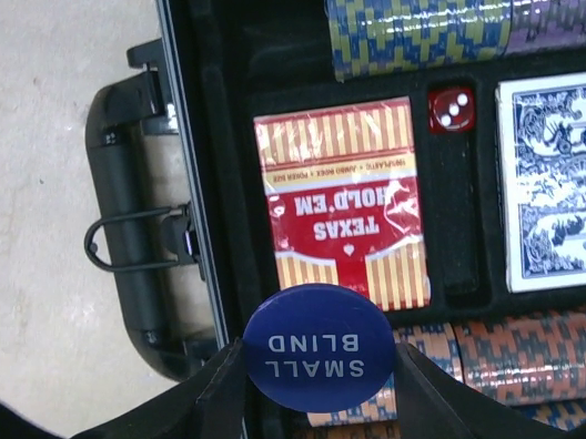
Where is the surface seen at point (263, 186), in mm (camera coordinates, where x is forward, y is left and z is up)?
(210, 12, 14)

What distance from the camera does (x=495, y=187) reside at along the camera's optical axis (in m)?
0.207

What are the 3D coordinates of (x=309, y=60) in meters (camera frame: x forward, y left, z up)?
(0.212, -0.007, 0.070)

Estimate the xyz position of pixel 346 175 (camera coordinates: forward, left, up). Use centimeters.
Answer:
(20.4, -2.3, 1.9)

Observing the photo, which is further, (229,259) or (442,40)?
(229,259)

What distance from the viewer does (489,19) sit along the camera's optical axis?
6.75 inches

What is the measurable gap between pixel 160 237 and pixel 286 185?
65 millimetres

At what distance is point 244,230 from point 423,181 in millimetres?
79

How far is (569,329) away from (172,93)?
187 millimetres

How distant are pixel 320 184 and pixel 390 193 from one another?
0.098 ft

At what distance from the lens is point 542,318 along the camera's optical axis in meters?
0.202

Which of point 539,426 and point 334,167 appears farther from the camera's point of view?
point 334,167

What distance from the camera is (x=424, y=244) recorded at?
206mm

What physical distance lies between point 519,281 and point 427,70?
0.100m

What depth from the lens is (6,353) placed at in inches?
10.61

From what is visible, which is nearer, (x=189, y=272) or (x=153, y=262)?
(x=153, y=262)

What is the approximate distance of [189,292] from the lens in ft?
0.816

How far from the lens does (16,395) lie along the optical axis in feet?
0.897

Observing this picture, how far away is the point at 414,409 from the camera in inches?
4.10

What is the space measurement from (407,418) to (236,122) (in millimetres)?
132

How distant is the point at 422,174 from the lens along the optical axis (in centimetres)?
20.7

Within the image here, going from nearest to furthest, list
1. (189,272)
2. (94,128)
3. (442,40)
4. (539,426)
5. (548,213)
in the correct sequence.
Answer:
1. (539,426)
2. (442,40)
3. (548,213)
4. (94,128)
5. (189,272)

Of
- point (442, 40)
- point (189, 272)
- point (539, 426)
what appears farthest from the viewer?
point (189, 272)
